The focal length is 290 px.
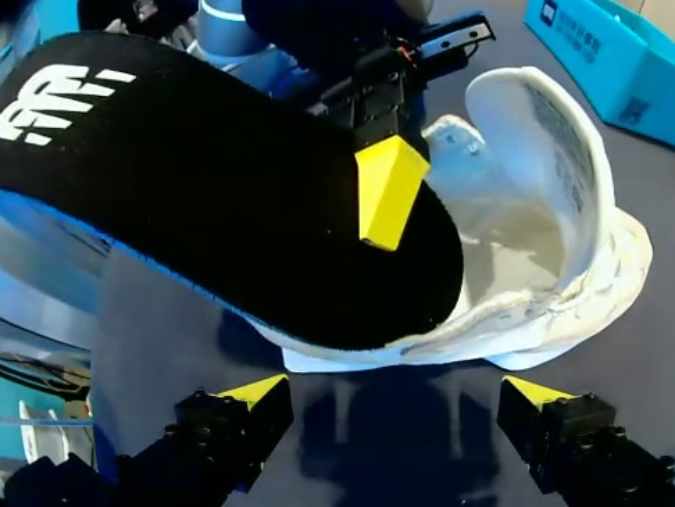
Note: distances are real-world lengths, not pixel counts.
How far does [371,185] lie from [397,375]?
13.3 cm

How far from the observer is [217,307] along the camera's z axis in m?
0.230

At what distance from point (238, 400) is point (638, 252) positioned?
23.2 cm

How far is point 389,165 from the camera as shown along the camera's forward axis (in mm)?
98

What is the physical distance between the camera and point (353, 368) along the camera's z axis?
0.183 m

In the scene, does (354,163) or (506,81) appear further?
(354,163)

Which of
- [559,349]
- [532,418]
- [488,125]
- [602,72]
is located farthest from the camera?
[602,72]

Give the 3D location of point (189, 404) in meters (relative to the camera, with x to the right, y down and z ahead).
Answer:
(-0.049, 0.045, 0.074)

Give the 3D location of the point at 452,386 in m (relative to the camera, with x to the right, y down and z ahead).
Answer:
(0.073, 0.088, 0.167)

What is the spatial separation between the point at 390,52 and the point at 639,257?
19.5 centimetres

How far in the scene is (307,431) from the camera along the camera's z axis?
17.6 centimetres

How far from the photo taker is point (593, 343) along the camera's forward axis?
15.0cm

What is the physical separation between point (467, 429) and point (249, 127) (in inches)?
7.93

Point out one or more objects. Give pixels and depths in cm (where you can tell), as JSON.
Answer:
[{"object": "insole", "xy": [197, 189], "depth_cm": 6.4}, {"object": "shoe", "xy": [564, 231]}]

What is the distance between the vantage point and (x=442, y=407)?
16.3cm

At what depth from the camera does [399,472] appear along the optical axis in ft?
0.494

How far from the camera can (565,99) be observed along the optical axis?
5.4cm

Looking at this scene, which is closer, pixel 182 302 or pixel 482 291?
pixel 482 291
